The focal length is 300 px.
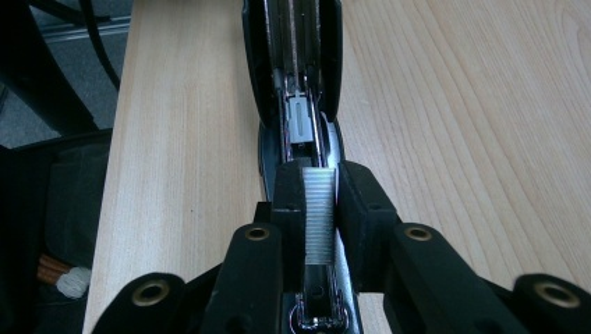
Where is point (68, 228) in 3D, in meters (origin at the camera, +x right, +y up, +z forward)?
(-0.191, -0.053, 0.254)

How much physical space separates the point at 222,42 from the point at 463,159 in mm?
202

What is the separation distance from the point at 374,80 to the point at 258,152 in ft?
0.339

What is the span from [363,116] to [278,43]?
8.1 centimetres

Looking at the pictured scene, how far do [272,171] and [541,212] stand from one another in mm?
160

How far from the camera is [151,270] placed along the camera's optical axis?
172mm

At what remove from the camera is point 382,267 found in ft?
0.250

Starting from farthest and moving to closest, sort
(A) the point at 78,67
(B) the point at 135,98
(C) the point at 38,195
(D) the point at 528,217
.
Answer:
(A) the point at 78,67
(C) the point at 38,195
(B) the point at 135,98
(D) the point at 528,217

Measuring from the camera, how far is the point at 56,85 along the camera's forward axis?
36.4cm

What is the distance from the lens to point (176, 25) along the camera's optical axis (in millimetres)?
259

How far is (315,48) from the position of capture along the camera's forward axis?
0.523 ft

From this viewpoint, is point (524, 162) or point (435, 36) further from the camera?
point (435, 36)

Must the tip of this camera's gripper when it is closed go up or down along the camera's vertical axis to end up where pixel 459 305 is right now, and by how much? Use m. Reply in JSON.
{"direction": "down", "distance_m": 0.016}

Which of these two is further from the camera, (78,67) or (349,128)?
(78,67)

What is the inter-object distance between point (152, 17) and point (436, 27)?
0.795ft

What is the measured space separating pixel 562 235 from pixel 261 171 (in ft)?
0.580

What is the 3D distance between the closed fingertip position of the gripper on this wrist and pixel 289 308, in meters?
0.061

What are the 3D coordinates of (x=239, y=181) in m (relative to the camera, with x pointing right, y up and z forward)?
(-0.036, -0.010, 0.194)

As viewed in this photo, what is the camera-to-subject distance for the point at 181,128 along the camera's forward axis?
21.3cm

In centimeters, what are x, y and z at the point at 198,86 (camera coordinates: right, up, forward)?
(-7.3, 6.0, 22.9)

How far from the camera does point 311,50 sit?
163 mm

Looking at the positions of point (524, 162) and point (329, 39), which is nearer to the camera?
point (329, 39)

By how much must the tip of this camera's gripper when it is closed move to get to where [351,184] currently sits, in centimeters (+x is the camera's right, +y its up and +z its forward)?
(0.8, 0.1, -2.5)

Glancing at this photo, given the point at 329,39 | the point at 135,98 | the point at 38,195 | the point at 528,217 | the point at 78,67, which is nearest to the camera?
the point at 329,39

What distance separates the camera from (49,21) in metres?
1.184

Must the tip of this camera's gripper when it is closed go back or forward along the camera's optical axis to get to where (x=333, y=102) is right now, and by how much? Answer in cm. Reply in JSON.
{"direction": "forward", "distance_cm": 5.0}

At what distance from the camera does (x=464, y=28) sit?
24.2 cm
